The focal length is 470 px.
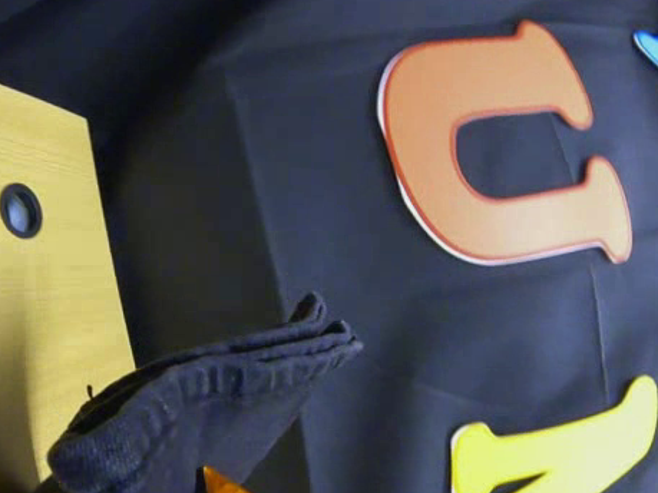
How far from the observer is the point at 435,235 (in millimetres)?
418

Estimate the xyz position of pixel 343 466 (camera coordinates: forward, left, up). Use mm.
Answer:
(409, -27, -243)

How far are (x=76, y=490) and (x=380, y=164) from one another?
0.391m

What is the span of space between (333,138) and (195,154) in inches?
5.35

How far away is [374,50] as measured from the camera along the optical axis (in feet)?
1.408

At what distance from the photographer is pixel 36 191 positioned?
0.341 metres

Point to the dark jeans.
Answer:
(197, 417)

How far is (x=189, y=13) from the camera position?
44.7cm

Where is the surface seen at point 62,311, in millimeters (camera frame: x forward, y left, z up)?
(344, 229, -62)

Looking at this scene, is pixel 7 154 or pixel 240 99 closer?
pixel 7 154

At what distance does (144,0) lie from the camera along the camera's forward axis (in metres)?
0.448

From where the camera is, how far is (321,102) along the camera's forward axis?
426mm

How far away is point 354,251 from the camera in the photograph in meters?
0.419

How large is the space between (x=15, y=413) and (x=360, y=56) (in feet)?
1.557

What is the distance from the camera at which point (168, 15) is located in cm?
44.9

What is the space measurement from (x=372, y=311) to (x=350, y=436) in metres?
0.139

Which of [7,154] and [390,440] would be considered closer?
[7,154]
